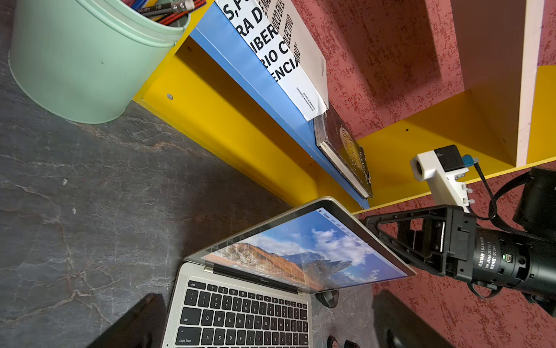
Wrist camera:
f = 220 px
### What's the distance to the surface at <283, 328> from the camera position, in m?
0.373

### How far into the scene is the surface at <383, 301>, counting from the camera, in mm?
88

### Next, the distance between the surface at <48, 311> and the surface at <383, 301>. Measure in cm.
26.1

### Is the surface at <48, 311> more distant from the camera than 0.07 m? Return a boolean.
true

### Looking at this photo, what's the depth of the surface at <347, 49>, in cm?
51.0

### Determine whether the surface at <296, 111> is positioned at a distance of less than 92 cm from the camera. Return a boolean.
true

